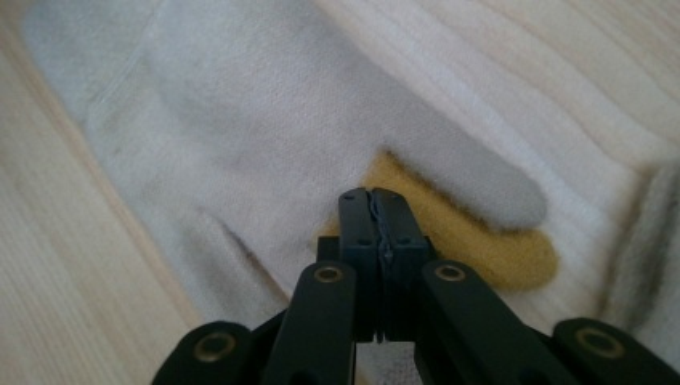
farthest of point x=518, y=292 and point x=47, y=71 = point x=47, y=71
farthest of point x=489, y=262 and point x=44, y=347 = point x=44, y=347
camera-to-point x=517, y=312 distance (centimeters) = 9.3
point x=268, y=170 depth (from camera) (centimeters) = 10.2
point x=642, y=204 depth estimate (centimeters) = 11.0
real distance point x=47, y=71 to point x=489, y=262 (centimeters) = 18.0
